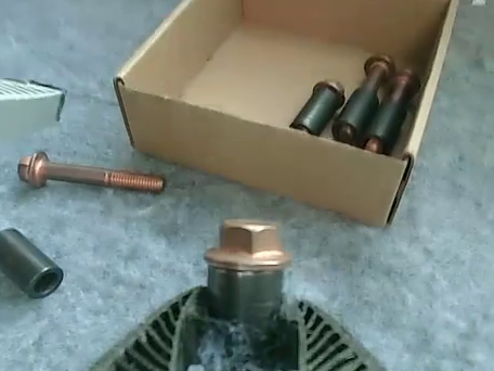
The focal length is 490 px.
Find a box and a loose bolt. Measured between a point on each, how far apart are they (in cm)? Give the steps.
Box: pixel (249, 153), depth ≈ 24.7 cm
Loose bolt: pixel (91, 177), depth ≈ 26.0 cm
Difference in the image plane ≈ 8.5 cm
Depth difference = 26.0 − 24.7 = 1.3 cm
Distance = √(difference in the image plane² + depth difference²) = √(8.5² + 1.3²) = 8.6 cm
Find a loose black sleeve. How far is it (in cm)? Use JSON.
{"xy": [24, 263], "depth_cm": 21.9}
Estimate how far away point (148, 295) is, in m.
0.227
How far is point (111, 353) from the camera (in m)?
0.096
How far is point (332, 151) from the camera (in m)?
0.225
